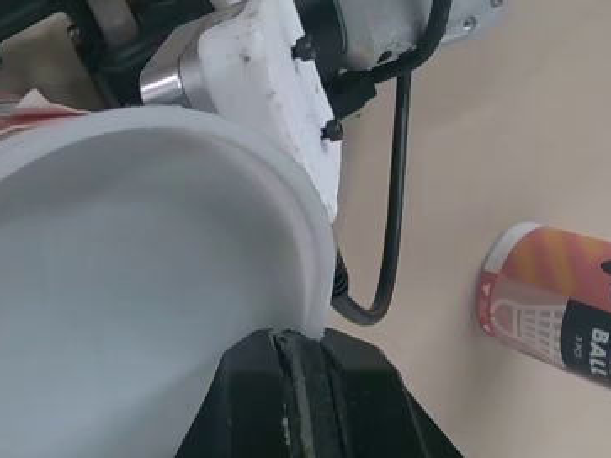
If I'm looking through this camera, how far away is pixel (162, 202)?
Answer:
approx. 94 mm
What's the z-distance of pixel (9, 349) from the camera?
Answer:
approx. 93 mm
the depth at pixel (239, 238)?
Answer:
approx. 98 mm
